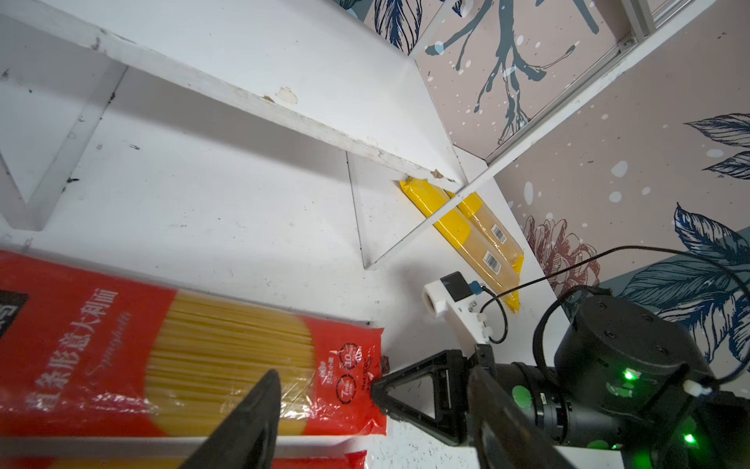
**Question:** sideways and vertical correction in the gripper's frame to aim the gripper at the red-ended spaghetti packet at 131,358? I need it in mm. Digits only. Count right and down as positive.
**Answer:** -147, 51

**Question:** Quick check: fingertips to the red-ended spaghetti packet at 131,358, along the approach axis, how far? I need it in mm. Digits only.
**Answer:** 51

